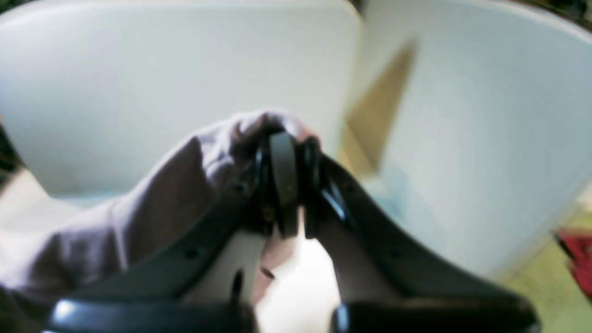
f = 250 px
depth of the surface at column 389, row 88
608mm

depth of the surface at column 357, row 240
65mm

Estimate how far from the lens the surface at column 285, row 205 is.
95mm

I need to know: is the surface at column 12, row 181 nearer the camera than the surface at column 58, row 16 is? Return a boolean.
false

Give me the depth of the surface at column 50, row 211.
606mm

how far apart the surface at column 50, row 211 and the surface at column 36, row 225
44mm

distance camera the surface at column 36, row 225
571mm

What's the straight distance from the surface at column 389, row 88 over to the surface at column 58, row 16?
637mm

